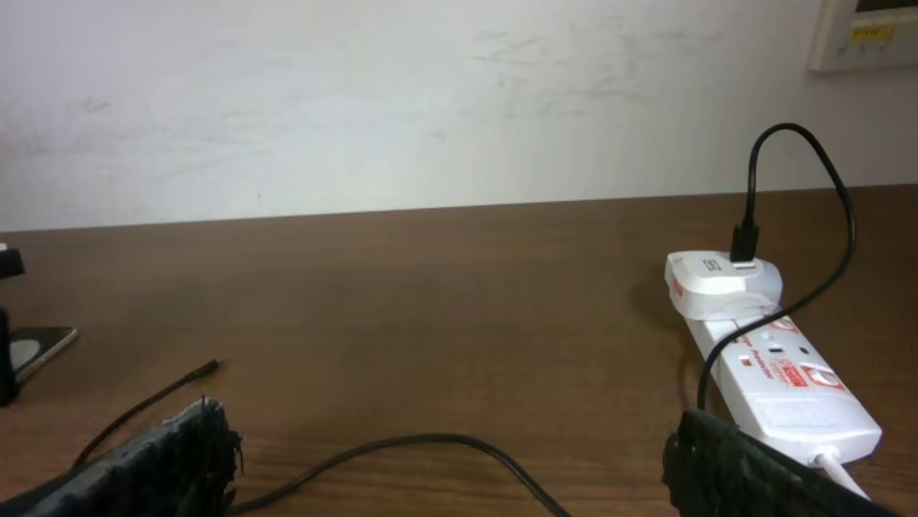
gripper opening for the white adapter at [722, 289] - 0.050 m
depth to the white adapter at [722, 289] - 0.328 m
